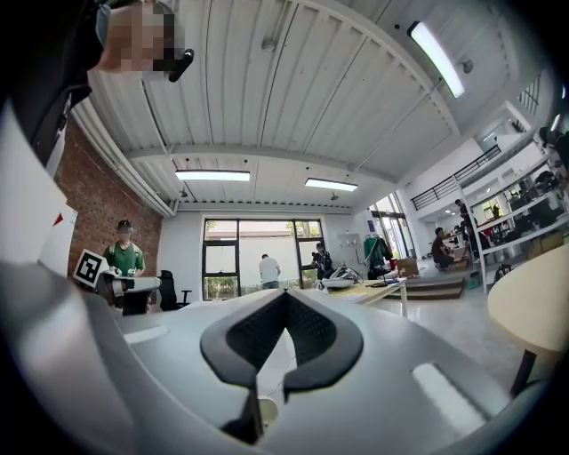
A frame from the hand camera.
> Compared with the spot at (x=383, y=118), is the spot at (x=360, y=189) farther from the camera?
yep
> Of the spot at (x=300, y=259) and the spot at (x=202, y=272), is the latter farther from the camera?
nope
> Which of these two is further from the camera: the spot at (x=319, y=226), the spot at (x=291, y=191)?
the spot at (x=319, y=226)
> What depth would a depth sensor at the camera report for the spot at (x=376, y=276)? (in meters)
around 3.54 m
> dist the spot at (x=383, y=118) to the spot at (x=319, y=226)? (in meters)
around 3.29 m
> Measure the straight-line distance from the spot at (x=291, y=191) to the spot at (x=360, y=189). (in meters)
around 1.90 m
